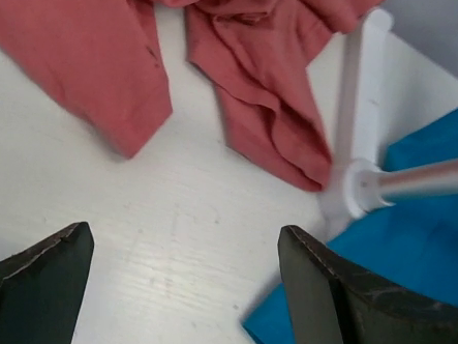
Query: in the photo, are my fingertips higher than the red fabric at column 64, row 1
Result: No
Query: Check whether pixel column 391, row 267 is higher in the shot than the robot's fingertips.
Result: No
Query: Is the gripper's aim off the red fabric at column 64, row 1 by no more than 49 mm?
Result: No
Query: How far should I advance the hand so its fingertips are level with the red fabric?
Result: 167 mm
